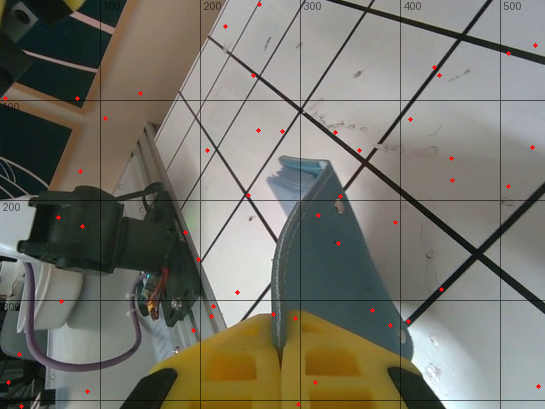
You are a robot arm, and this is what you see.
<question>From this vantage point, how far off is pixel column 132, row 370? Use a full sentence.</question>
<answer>The range from the camera to pixel column 132, row 370 is 17.3 inches.</answer>
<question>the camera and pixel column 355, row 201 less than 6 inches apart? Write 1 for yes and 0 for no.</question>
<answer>0</answer>
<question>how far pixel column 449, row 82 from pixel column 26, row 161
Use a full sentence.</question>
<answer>distance from pixel column 449, row 82 to pixel column 26, row 161 is roughly 26.4 inches</answer>
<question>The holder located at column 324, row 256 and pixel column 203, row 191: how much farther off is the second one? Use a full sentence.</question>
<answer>The depth of pixel column 203, row 191 exceeds that of the holder located at column 324, row 256 by 11.9 inches.</answer>
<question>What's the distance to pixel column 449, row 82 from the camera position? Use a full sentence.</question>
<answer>Pixel column 449, row 82 appears at a camera distance of 8.5 inches.</answer>
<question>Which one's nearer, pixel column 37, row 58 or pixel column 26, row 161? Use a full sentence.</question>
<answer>Of pixel column 37, row 58 and pixel column 26, row 161, the shallower in depth is pixel column 37, row 58.</answer>
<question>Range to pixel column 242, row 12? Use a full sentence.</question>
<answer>The depth of pixel column 242, row 12 is 18.2 inches.</answer>
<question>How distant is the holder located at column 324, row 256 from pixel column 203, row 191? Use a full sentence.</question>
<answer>The distance of pixel column 203, row 191 from the holder located at column 324, row 256 is about 12.7 inches.</answer>
